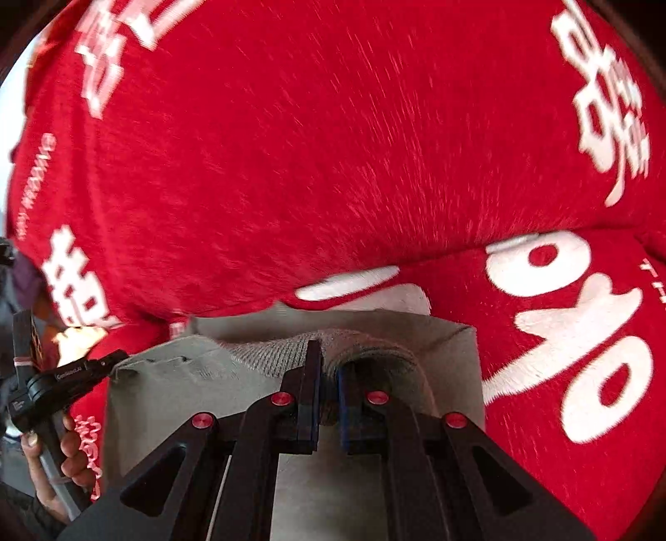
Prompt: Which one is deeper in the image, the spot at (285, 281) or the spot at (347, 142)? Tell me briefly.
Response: The spot at (285, 281), by depth.

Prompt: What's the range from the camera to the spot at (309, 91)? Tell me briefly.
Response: It's about 12.7 cm away.

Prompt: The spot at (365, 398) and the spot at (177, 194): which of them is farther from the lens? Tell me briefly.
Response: The spot at (177, 194) is farther.

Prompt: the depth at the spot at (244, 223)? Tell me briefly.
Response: Around 19.9 cm.

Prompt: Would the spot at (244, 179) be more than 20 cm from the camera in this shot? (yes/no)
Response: No

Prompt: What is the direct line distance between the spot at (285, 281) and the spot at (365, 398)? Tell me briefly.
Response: That's roughly 18.4 cm.

